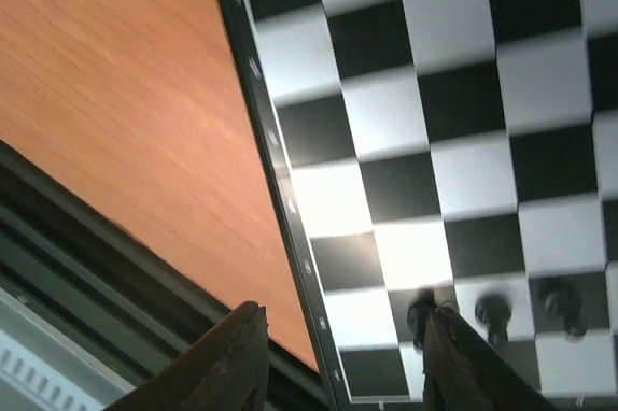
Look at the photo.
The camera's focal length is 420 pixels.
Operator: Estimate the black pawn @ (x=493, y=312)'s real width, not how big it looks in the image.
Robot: 0.5 in
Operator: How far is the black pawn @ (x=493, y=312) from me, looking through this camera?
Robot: 7.4 in
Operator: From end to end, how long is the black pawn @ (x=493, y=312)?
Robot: 0.8 in
